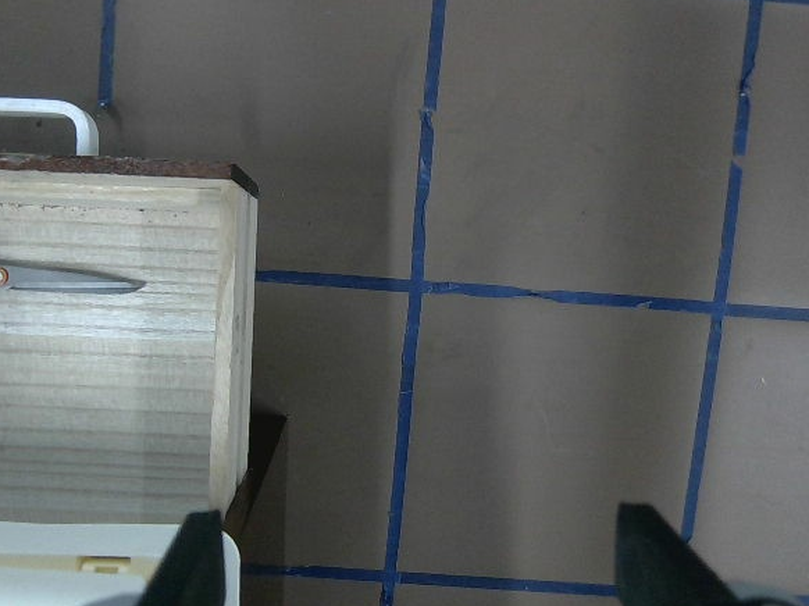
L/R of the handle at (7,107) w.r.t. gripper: left
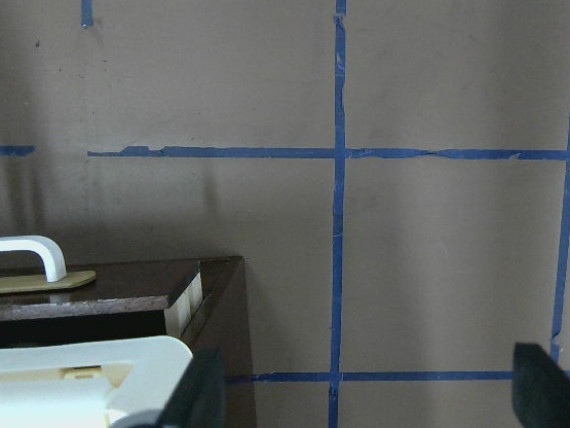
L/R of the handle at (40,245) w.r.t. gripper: left
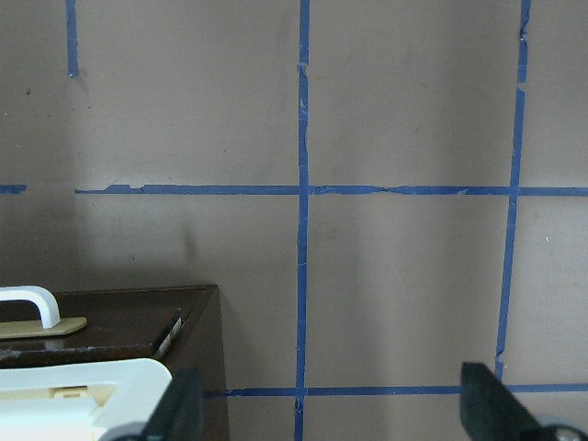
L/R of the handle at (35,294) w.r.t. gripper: left
